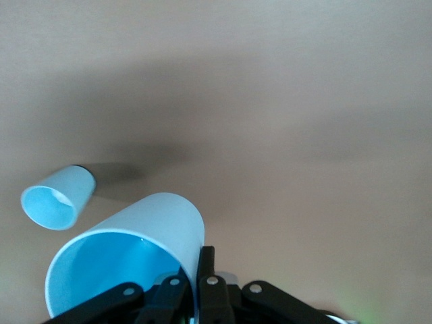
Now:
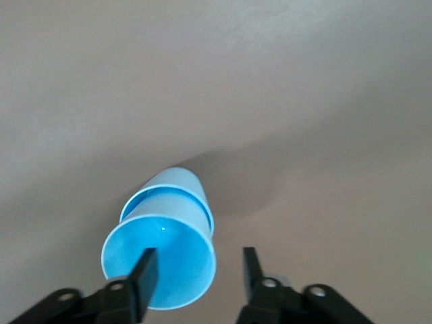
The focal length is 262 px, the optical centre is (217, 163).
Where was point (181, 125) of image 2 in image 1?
[89, 143]
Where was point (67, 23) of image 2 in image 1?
[23, 58]
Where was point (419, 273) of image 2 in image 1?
[224, 275]
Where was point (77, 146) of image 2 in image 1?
[19, 131]
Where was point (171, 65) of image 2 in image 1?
[89, 107]
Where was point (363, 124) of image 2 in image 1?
[206, 182]
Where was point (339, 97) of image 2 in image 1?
[194, 162]
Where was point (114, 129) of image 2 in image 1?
[45, 130]
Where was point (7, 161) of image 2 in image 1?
out of view
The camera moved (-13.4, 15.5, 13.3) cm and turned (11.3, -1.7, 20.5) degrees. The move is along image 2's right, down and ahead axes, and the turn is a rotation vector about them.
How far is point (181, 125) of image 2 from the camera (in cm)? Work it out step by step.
Same point in image 1: (89, 143)
Lens distortion: small
Corrected for the turn = (89, 143) rotated by (-11.3, 1.7, -20.5) degrees = (106, 239)
Disparity in y = 239 − 125 = 114 px
Pixels from centre = 239 − 163 = 76 px
Depth = (focal length × move down − pixels from centre × move ahead) / disparity = (262 × 15.5 − 76 × 13.3) / 114 = (4061 − 1010.8) / 114 = 3050.2 / 114 = 26.8 cm
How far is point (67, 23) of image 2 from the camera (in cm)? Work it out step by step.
Same point in image 1: (23, 58)
Lens distortion: small
Corrected for the turn = (23, 58) rotated by (-11.3, 1.7, -20.5) degrees = (26, 182)
Disparity in y = 182 − 23 = 159 px
Pixels from centre = 182 − 163 = 19 px
Depth = (focal length × move down − pixels from centre × move ahead) / disparity = (262 × 15.5 − 19 × 13.3) / 159 = (4061 − 252.7) / 159 = 3808.3 / 159 = 24.0 cm
